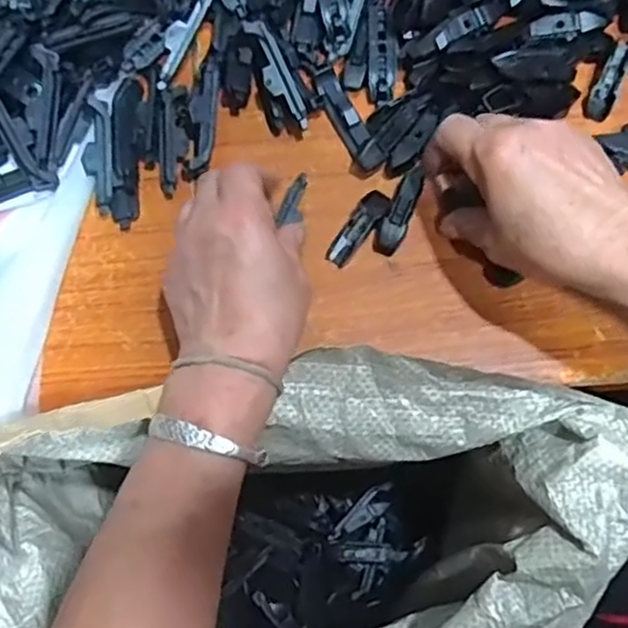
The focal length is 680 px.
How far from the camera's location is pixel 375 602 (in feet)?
2.002

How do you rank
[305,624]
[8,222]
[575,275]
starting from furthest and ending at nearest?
[305,624], [8,222], [575,275]

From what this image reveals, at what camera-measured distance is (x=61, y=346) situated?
1.394 ft

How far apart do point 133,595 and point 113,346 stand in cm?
17.7

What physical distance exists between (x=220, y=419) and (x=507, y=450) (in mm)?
198

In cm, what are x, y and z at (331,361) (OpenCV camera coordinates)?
(1.0, 2.8, 39.8)

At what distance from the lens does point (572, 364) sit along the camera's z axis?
40.7 cm

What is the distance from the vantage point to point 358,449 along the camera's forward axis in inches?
16.37

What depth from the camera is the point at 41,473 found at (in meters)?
0.517

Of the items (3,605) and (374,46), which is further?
(374,46)

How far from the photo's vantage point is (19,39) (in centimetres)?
43.8

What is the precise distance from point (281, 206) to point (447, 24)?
0.519 feet

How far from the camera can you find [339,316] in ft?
1.380

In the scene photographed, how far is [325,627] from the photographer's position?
23.95 inches

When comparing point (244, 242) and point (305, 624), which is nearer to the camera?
point (244, 242)

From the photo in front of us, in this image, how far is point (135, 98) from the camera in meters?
0.461

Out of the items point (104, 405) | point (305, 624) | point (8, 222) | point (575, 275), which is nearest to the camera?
point (575, 275)

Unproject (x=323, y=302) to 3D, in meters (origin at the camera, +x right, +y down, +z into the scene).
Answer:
(0.006, -0.007, 0.422)

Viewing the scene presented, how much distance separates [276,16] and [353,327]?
0.212 metres

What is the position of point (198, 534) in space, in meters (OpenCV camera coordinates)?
(-0.052, 0.100, 0.305)

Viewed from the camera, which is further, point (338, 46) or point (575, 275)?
point (338, 46)

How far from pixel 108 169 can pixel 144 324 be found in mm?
104

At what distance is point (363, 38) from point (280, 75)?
0.227 feet
